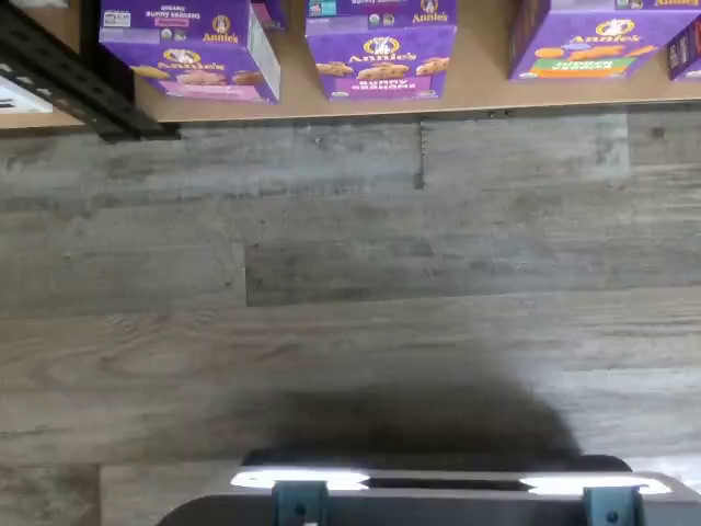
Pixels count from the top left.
Question: Compute the depth of the surface at (331, 113) in camera coordinates. I need it in cm.
Answer: It's 80.8 cm away.

Question: What's the distance between the surface at (461, 59) and the surface at (572, 213)? I need it in cm.
Answer: It comes to 24.0 cm.

Question: Please give distance of the surface at (331, 113) from the surface at (21, 223). I need it in cm.
Answer: Straight line: 44.5 cm.

Question: Camera-to-surface at (296, 215) range? I need it in cm.
Answer: I'd estimate 87.1 cm.

